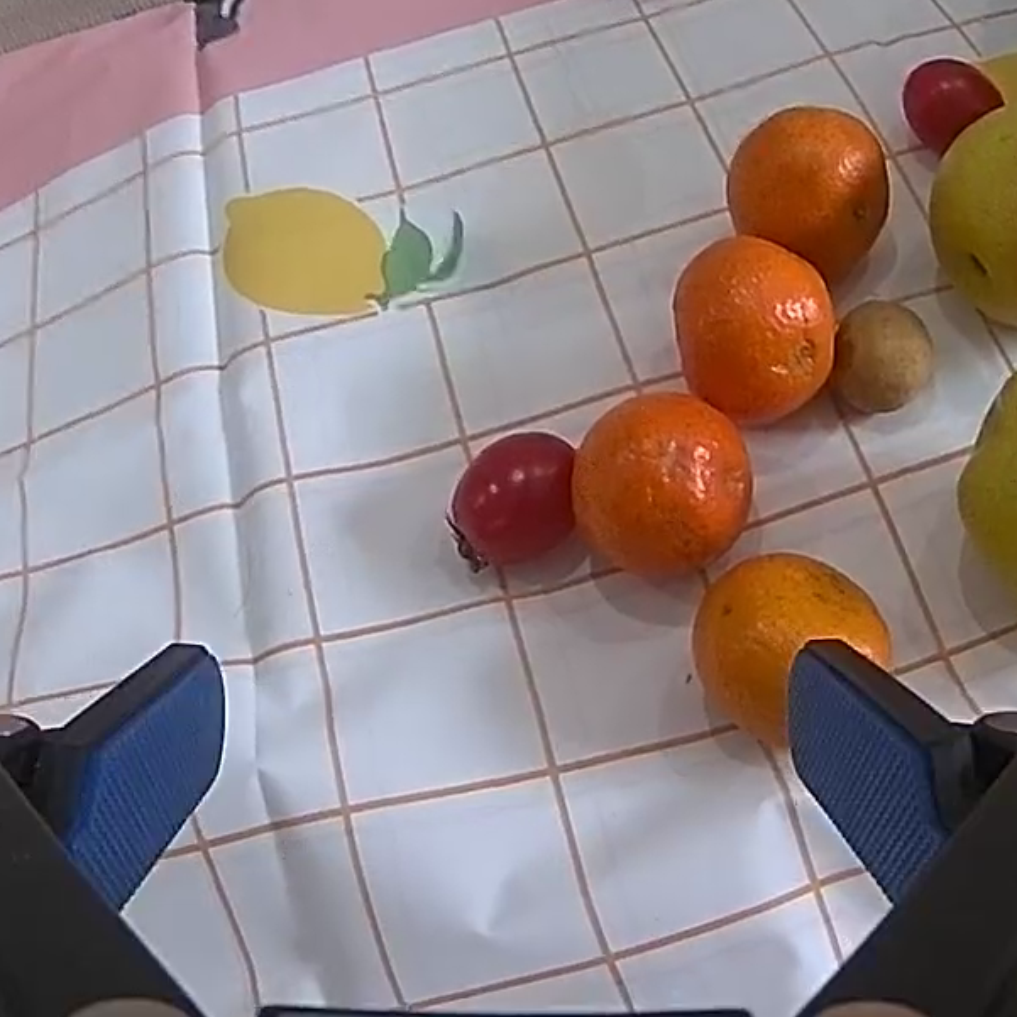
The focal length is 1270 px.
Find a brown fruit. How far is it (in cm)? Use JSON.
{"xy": [887, 354], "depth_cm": 30.8}
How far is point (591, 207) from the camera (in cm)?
38.0
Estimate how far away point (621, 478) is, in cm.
28.7
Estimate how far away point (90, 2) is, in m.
0.53
